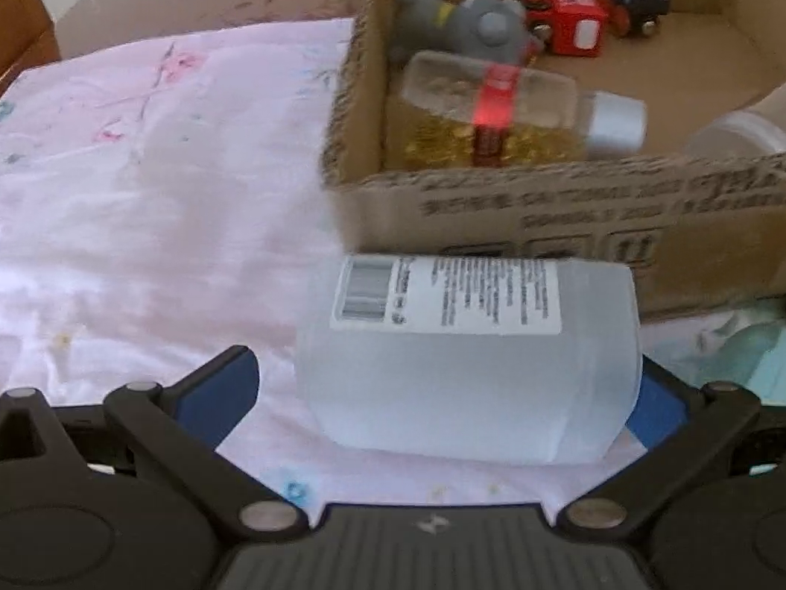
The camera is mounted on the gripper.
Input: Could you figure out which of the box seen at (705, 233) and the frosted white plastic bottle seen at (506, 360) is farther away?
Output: The box is further.
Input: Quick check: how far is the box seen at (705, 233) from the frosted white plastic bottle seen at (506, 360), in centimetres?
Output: They're about 8.4 centimetres apart.
